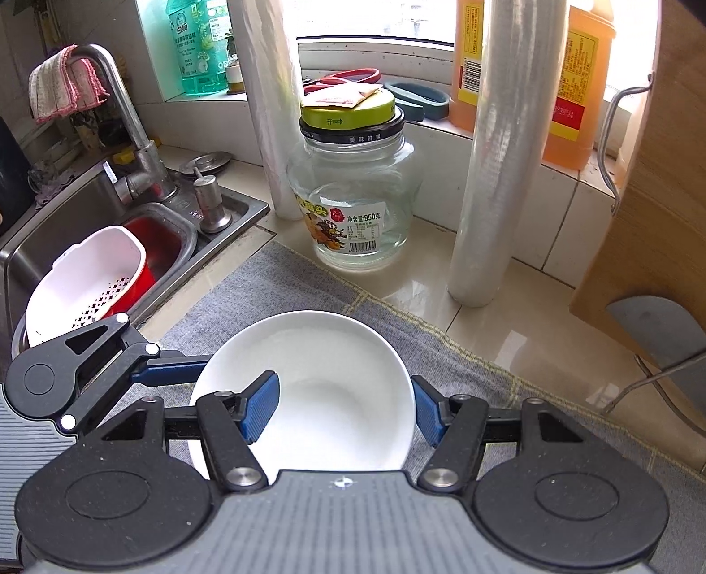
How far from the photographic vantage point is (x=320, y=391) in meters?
0.157

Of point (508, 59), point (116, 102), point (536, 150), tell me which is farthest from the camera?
point (116, 102)

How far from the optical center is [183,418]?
0.081 metres

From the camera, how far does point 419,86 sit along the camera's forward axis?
0.322m

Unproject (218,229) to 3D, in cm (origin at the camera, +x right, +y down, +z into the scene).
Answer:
(-15.8, -6.9, 36.9)

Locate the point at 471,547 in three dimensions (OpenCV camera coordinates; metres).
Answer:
(0.018, 0.039, 0.037)

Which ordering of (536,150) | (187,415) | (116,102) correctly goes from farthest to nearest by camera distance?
(116,102) > (536,150) > (187,415)

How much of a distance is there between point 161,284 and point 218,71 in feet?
1.186

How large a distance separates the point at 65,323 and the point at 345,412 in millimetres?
432

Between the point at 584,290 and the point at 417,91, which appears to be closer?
the point at 584,290

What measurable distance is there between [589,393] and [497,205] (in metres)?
0.167

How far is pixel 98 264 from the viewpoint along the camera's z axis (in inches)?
15.08

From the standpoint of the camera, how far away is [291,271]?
31.1 centimetres

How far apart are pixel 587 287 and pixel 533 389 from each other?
0.285 feet

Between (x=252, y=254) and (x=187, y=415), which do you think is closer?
(x=187, y=415)

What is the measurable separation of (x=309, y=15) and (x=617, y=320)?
0.533 metres

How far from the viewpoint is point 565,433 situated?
0.226 ft

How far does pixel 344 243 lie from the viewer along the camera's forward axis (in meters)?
0.280

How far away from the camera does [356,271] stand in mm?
308

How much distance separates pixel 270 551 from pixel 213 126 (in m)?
0.558

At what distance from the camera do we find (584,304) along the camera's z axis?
18.8 centimetres

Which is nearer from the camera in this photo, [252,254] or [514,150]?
[514,150]

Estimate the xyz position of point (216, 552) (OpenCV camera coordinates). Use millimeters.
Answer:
(-20, 39, 34)
